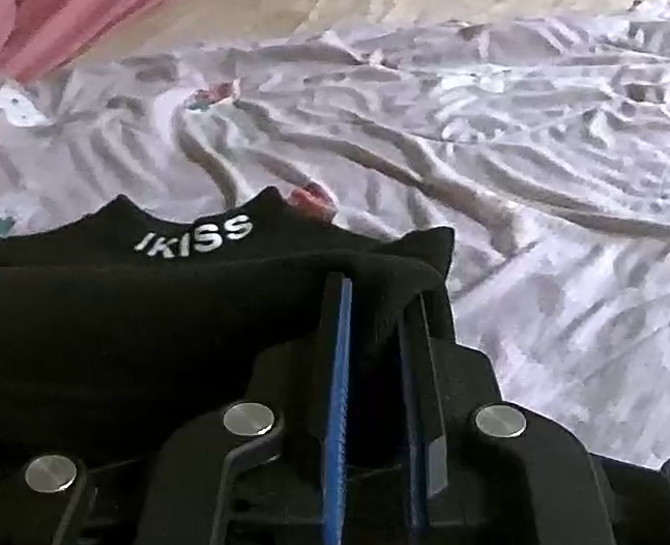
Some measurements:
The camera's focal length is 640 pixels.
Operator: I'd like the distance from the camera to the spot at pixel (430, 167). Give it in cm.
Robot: 46.9 centimeters
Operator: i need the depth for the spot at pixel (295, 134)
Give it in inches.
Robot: 21.7 inches
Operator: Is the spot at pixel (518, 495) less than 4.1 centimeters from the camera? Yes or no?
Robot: no
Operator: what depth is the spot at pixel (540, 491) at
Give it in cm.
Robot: 6.6 centimeters
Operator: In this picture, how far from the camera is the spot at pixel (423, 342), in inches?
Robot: 3.9 inches
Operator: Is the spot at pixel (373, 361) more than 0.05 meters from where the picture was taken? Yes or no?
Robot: yes
